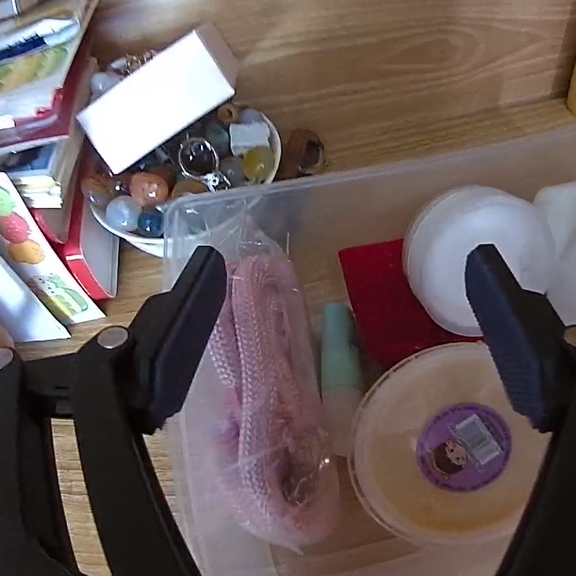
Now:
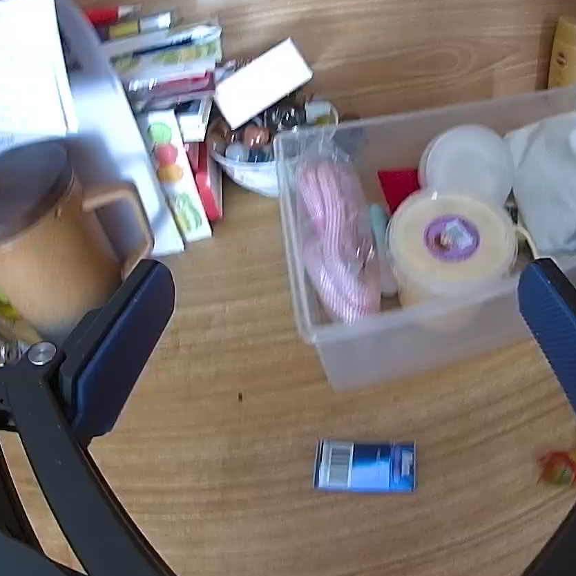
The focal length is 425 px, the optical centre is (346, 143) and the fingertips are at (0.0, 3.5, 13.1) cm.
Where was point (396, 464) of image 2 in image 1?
out of view
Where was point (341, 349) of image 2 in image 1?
out of view
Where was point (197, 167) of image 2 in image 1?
[64, 238]
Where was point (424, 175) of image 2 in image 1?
[414, 266]
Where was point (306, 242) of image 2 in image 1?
[212, 423]
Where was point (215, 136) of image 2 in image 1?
[93, 184]
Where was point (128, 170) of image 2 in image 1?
out of view
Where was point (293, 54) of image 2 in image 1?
[205, 58]
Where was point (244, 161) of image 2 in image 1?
[131, 230]
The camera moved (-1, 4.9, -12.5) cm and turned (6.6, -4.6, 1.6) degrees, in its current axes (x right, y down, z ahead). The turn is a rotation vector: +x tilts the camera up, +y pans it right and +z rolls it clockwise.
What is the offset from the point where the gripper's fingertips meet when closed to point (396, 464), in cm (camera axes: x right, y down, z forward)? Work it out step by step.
Same point in image 1: out of view, so can't triangulate
Estimated depth ≈ 15.9 cm
Right of the camera ≈ 2.4 cm
Down from the camera ≈ 15.3 cm
From the fingertips = (right, down, depth) - fingertips = (2.4, 15.3, 15.9) - (0.0, 3.5, 13.1) = (2.4, 11.8, 2.8) cm
Would closing now pinch that exact spot? no
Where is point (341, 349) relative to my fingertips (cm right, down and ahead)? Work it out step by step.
Same point in image 1: out of view, so can't triangulate
Estimated depth ≈ 17.2 cm
Right of the camera ≈ -0.2 cm
Down from the camera ≈ 9.1 cm
From the fingertips = (right, down, depth) - fingertips = (-0.2, 9.1, 17.2) - (0.0, 3.5, 13.1) = (-0.2, 5.6, 4.1) cm
Would closing now pinch that exact spot? no
